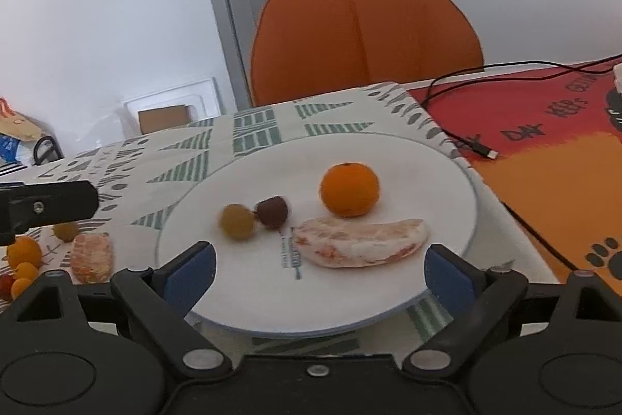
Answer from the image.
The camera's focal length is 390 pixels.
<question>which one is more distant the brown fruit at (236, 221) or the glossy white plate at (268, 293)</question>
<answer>brown fruit</answer>
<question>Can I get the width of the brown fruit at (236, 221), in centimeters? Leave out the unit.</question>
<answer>2.7</answer>
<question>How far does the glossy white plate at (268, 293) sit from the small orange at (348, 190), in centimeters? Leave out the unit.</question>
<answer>9.0</answer>
